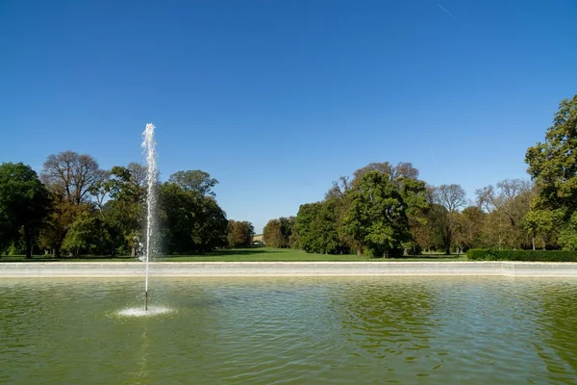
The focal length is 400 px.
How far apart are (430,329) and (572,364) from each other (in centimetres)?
363

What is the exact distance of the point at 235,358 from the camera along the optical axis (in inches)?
346

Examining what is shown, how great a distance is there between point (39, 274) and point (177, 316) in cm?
1771

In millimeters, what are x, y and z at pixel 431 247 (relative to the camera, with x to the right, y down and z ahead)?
(23342, 9038, 65812)

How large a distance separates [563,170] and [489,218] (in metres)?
22.1

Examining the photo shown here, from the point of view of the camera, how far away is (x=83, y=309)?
1445 cm

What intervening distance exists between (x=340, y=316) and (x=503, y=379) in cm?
635

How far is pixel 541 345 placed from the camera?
1011 cm

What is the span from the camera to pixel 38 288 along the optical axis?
67.8 feet

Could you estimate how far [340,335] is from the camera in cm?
1095

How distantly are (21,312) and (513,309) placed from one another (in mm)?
17711

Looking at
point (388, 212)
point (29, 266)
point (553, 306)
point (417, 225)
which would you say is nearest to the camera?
point (553, 306)

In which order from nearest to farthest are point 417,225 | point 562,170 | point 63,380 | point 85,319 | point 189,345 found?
1. point 63,380
2. point 189,345
3. point 85,319
4. point 562,170
5. point 417,225

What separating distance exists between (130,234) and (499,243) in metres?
44.6

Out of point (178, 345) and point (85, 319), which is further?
point (85, 319)

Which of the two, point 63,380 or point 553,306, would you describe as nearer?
point 63,380

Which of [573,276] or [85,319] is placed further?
[573,276]

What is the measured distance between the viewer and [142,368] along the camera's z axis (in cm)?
817

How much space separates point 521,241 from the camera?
5059 cm

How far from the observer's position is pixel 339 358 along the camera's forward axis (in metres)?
8.91

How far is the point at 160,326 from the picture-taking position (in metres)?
11.8

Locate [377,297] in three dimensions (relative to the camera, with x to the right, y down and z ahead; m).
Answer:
(3.89, 4.60, 17.59)

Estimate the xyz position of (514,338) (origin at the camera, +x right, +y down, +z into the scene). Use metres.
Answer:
(6.04, 3.89, 10.74)
